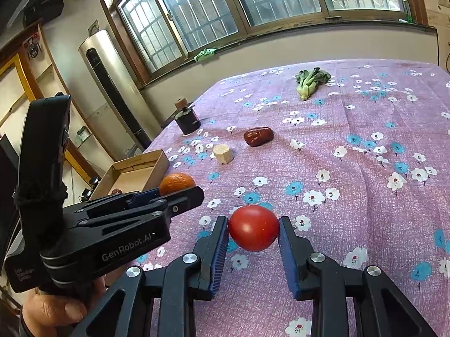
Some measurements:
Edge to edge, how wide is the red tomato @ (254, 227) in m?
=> 0.029 meters
